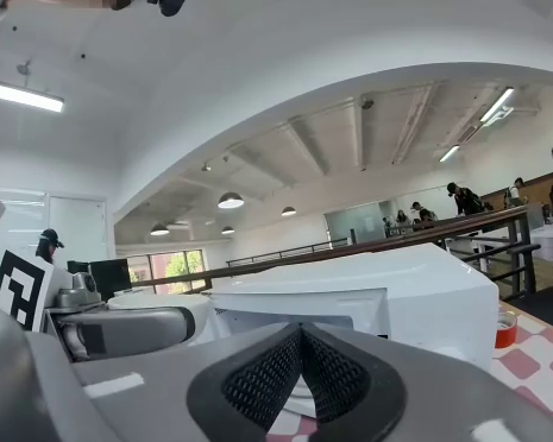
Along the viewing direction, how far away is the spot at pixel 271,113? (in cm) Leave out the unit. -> 132.8
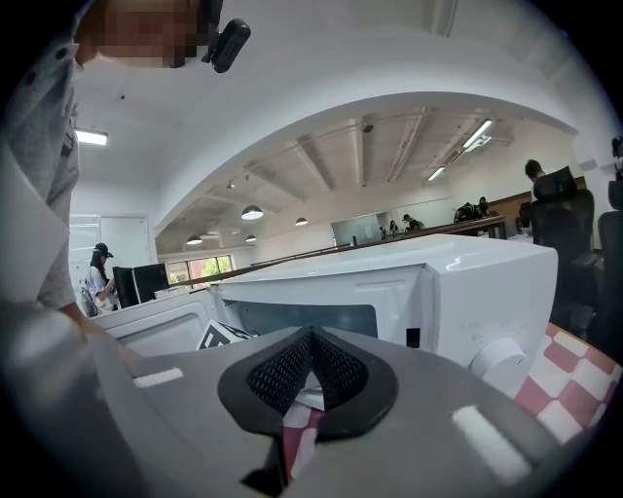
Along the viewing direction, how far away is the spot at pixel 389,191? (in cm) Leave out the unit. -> 457.4
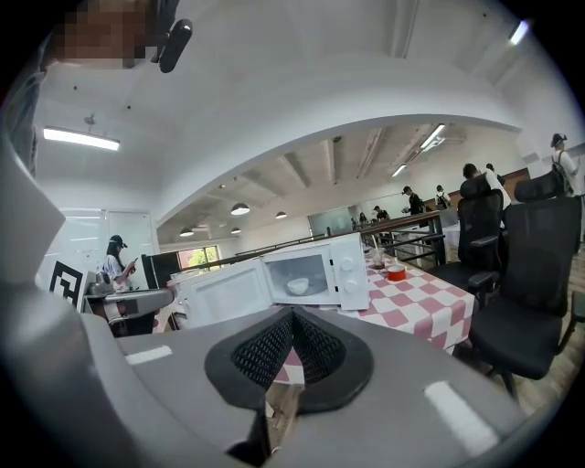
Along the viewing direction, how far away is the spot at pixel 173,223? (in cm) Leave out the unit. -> 466.1
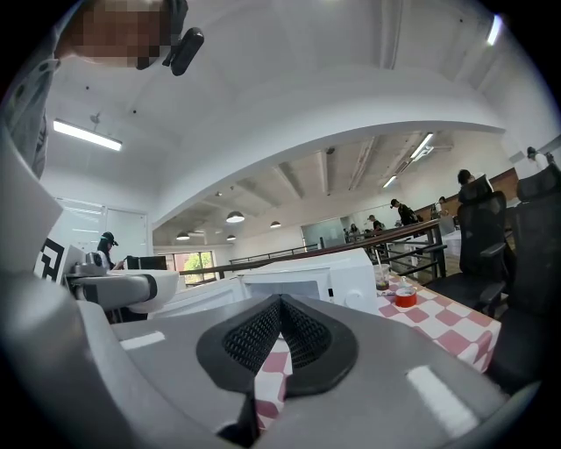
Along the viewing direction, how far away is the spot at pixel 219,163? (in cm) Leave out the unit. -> 169.5
